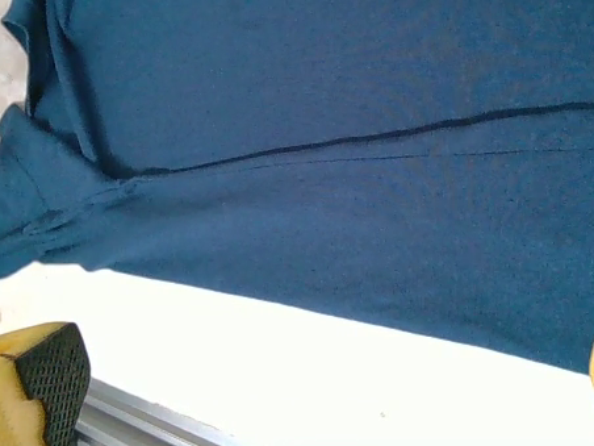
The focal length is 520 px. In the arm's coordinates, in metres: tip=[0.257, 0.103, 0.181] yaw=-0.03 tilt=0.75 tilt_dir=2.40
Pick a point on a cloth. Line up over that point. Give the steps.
Cloth: pixel (419, 82)
Where the gripper would land: (552, 234)
Error right in the picture: about -0.063 m
Error up in the picture: about 0.074 m
Picture right, in the arm's axes = (cos(yaw), sin(yaw)) = (cos(-0.03), sin(-0.03)) = (1.000, -0.030)
Picture up, in the arm's axes = (-sin(yaw), cos(yaw)) = (0.030, 1.000)
Move = error right * picture right + error up * picture up = -0.063 * (1.000, -0.030) + 0.074 * (0.030, 1.000) = (-0.061, 0.076) m
Goal = tip + move = (0.257, 0.103) + (-0.061, 0.076) = (0.196, 0.179) m
Length of the move = sqrt((-0.061)^2 + 0.076^2) = 0.097 m
Already lined up (within 0.02 m)? 0.097 >= 0.02, so no
